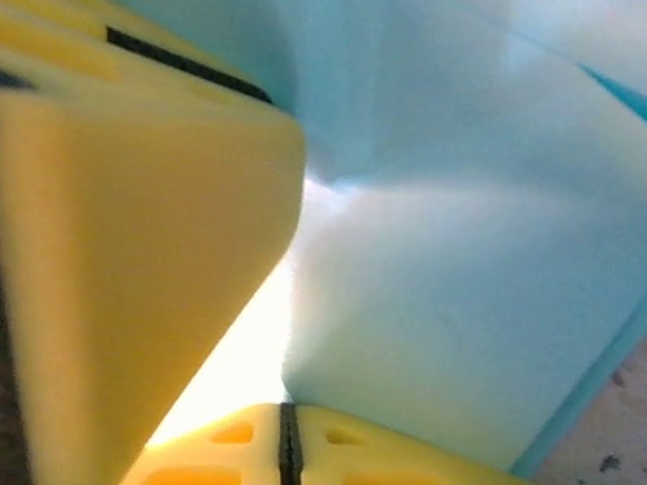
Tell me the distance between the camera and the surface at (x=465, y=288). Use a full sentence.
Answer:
Along the camera's viewing axis, the surface at (x=465, y=288) is 7.1 centimeters out.
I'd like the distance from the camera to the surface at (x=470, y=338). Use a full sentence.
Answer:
Seen from the camera, the surface at (x=470, y=338) lies at a depth of 7.3 centimeters.
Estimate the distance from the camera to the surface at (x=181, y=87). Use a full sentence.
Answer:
Seen from the camera, the surface at (x=181, y=87) lies at a depth of 4.9 centimeters.
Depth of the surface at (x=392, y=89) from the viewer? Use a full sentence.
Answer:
The distance from the camera to the surface at (x=392, y=89) comes out to 6.6 centimeters.
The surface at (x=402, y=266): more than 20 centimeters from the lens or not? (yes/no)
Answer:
No
